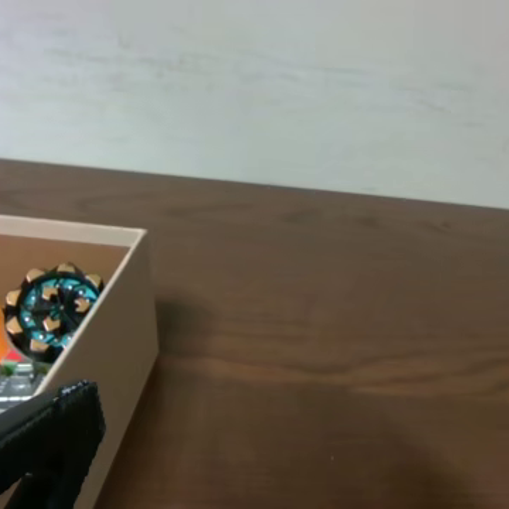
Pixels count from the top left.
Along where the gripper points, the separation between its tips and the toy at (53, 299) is twelve centimetres.
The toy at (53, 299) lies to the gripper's left.
